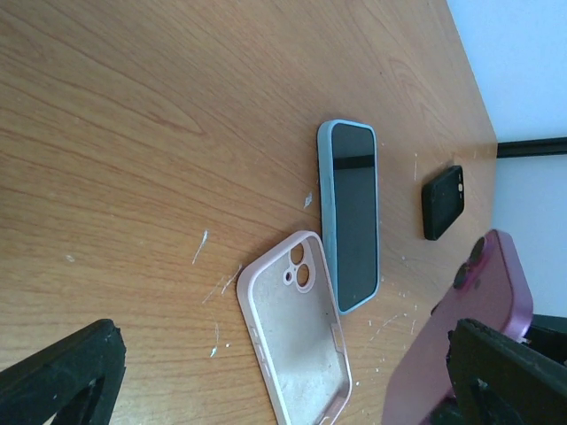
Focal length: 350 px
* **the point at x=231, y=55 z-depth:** 0.195 m
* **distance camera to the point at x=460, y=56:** 0.555 m
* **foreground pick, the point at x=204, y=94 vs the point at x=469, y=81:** The point at x=204, y=94
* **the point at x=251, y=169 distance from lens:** 0.208 m
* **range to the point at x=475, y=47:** 0.574 m
